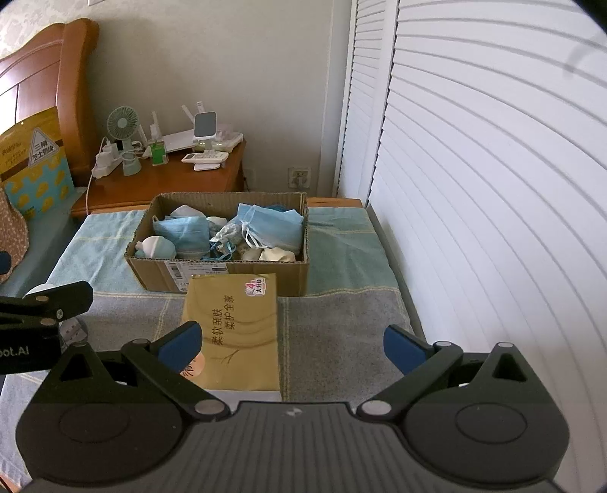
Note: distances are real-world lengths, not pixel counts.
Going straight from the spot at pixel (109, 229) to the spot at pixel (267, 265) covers 35.5 centimeters.
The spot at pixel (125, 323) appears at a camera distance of 31.2 centimeters.
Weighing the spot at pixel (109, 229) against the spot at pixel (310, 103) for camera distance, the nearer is the spot at pixel (109, 229).
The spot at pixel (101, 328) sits 30.4 centimeters from the camera.
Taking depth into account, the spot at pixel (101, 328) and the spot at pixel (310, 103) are 88.6 centimeters apart.
